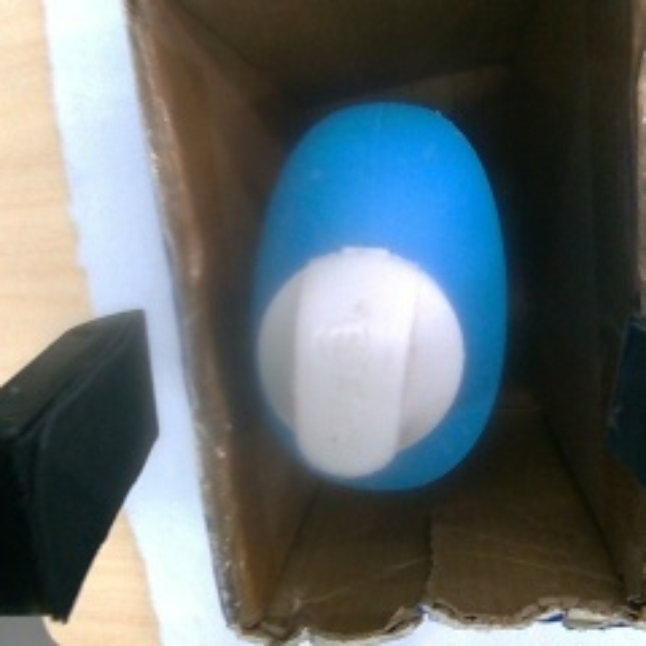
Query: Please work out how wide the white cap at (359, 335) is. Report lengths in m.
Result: About 0.031 meters.
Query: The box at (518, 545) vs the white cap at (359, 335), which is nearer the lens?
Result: The white cap, by the look of it.
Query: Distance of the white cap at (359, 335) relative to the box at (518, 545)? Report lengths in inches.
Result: Close to 3.8 inches.
